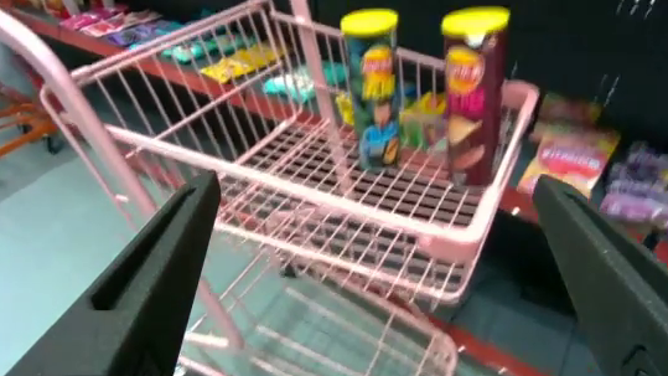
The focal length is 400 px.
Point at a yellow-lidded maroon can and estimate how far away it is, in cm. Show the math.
Location: (475, 25)
Endpoints: (446, 96), (501, 96)
Span in the image = 501 − 446 = 55 px
True span ≈ 6.0 cm
Distance from the camera = focal length × true span ÷ span in the image = 400 × 6.0 ÷ 55 = 43.6 cm
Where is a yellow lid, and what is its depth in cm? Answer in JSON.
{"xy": [367, 22], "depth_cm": 48.2}
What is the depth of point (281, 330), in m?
1.045
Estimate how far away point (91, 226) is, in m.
1.427
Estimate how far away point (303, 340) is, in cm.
102.4
